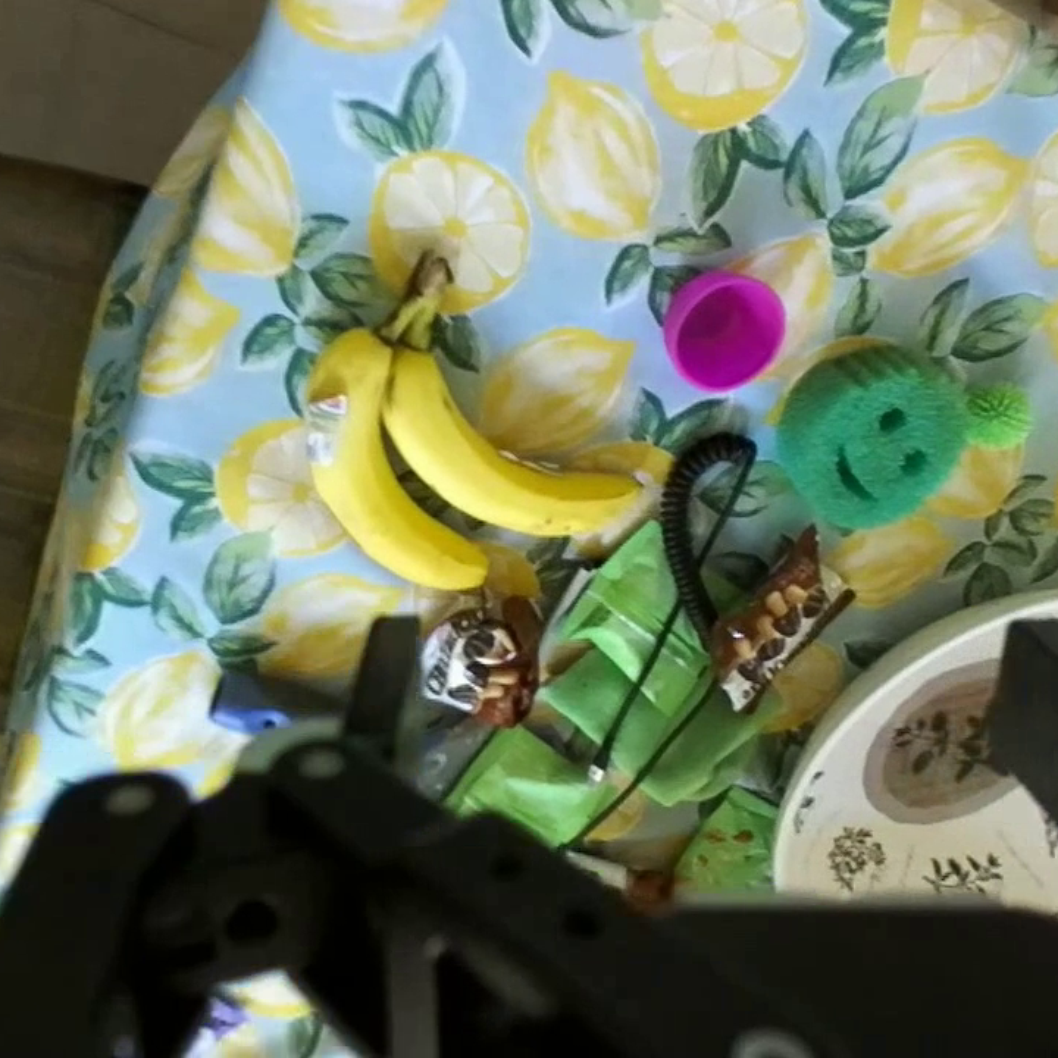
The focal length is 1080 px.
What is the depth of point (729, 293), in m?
0.54
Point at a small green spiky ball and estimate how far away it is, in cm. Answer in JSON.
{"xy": [997, 401], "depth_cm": 60.4}
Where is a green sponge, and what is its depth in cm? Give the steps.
Pixel: (872, 423)
Endpoints: (799, 493), (941, 371)
Apparent span = sqrt((941 - 799)^2 + (493 - 371)^2) = 187 px
Physical span: about 9.4 cm
Depth = focal length * physical span / apparent span = 1080 * 9.4 / 187 = 54.3 cm
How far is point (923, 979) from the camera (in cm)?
8.7
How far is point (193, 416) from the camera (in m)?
0.52
